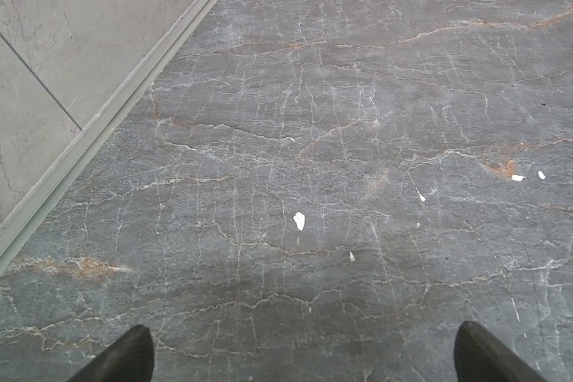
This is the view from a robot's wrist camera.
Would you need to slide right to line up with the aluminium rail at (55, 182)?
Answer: no
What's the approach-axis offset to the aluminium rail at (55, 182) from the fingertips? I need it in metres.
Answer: Approximately 0.17 m.
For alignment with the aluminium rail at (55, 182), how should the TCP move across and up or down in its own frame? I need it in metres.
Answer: 0.21 m left; 0.04 m down.
